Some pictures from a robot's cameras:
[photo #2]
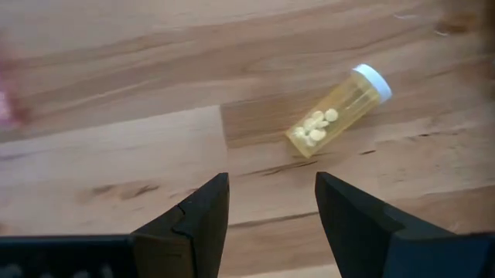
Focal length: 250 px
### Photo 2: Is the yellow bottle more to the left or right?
Right

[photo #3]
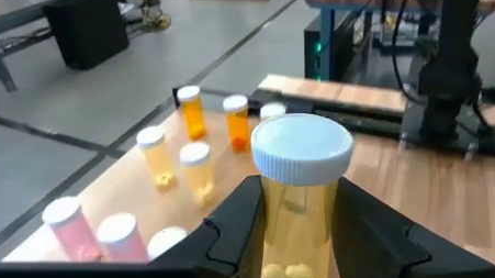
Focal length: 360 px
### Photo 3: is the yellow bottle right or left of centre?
Left

